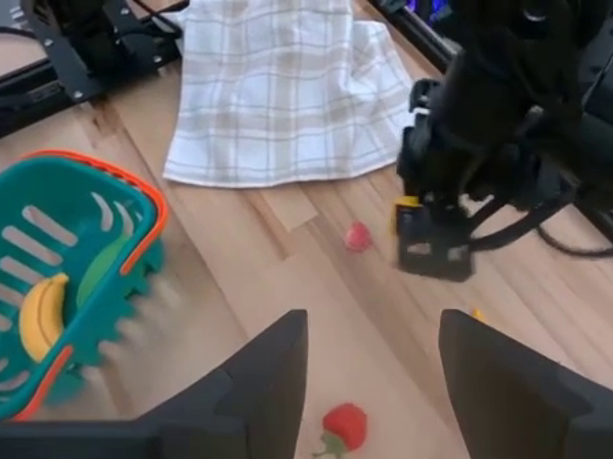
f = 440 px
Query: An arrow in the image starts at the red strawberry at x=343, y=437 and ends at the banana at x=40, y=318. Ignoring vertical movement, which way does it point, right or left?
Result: Left.
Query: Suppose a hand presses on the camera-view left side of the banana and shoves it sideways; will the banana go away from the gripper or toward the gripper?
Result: Toward the gripper.
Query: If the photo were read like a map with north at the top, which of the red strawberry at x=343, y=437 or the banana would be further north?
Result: The banana.
